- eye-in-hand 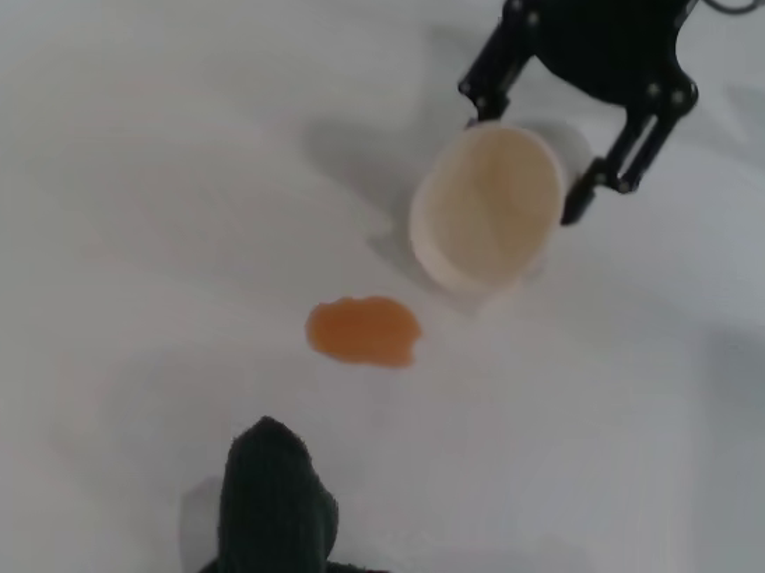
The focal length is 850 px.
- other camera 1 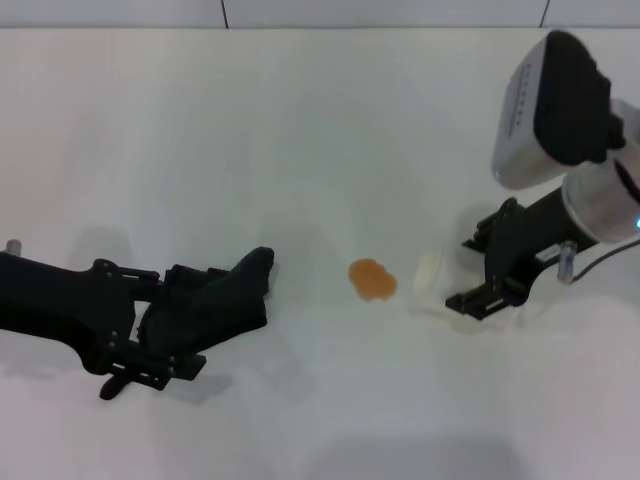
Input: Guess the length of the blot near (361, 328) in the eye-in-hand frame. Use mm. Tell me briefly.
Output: Somewhere around 49 mm.
